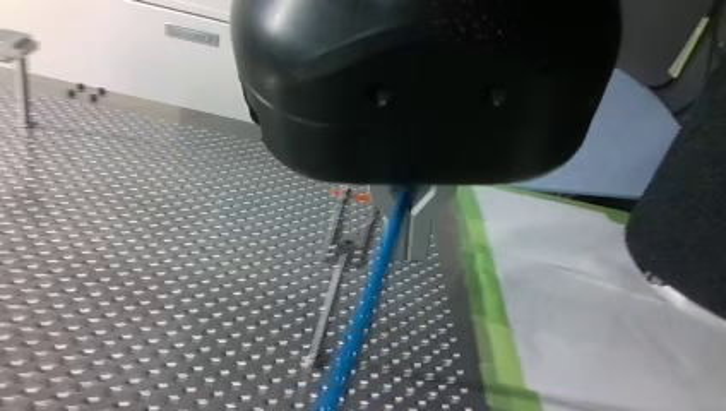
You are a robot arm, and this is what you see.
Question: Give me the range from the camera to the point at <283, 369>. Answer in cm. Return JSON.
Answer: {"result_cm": 41.8}

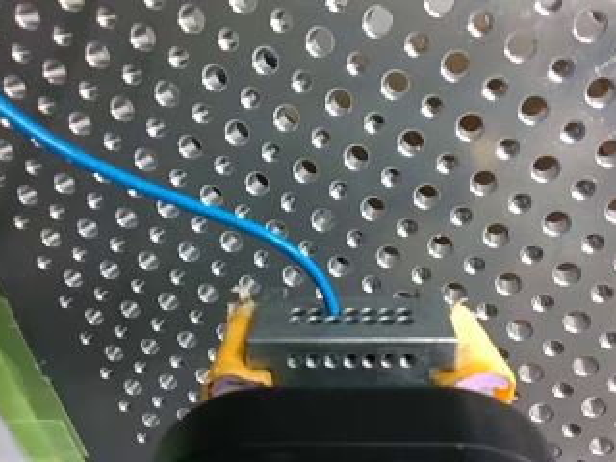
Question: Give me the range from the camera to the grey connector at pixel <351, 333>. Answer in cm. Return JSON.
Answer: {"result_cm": 11.1}

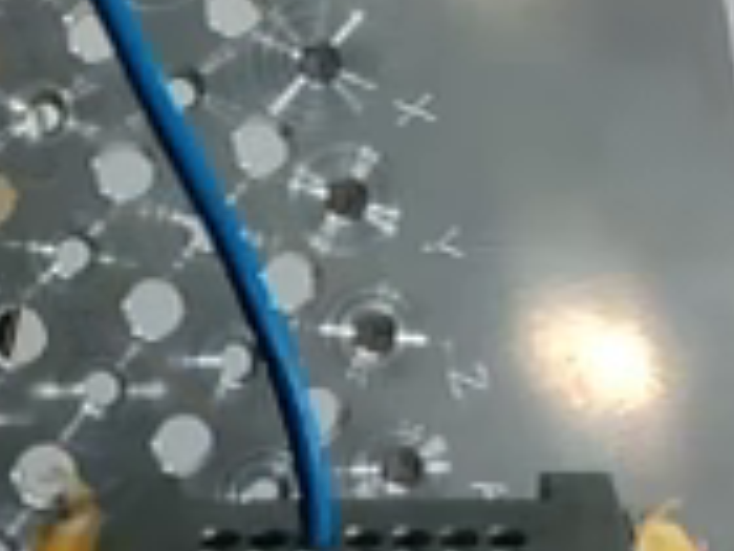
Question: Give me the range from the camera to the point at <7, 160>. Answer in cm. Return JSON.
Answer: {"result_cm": 22.1}

